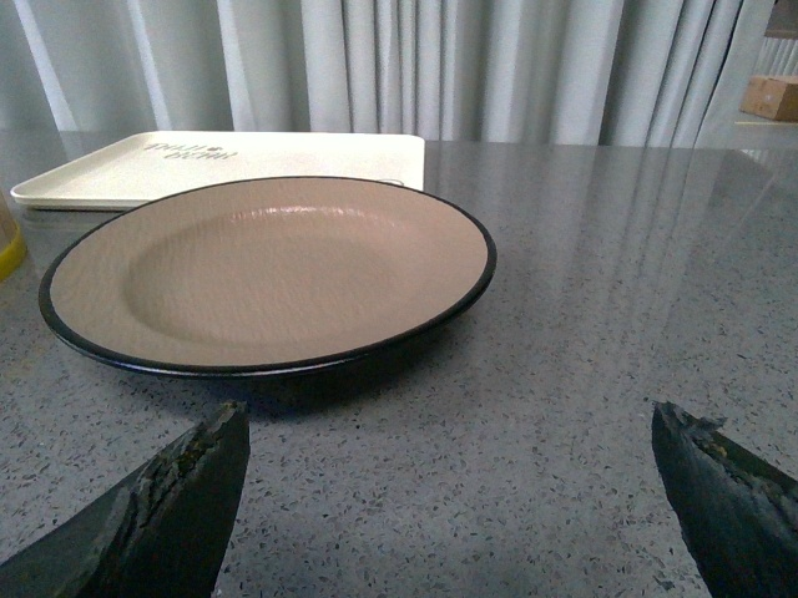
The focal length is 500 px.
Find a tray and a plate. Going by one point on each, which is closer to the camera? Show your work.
Tray: at (225, 162), depth ≈ 57.7 cm
Plate: at (269, 268), depth ≈ 30.6 cm
Comparison: 30.6 < 57.7
Answer: plate
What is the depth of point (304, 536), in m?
0.168
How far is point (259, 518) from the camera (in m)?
0.174
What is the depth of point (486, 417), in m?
0.220
